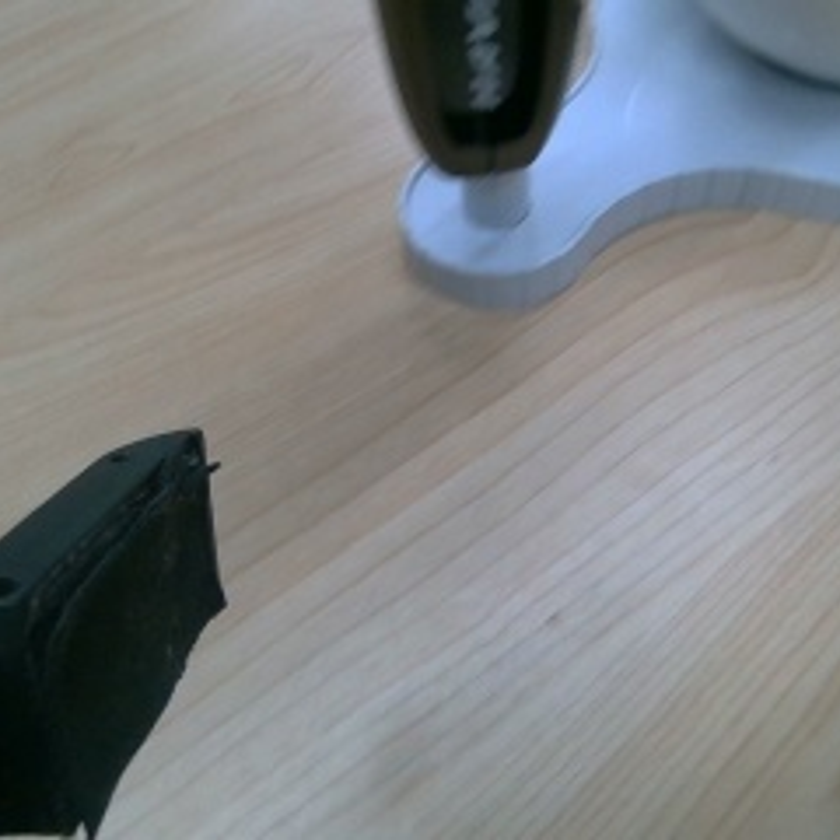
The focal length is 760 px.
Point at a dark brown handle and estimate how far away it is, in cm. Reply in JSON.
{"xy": [477, 82], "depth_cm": 16.5}
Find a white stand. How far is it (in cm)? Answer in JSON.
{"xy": [796, 159], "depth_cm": 22.7}
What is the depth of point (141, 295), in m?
0.24
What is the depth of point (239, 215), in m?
0.25
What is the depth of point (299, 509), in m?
0.20
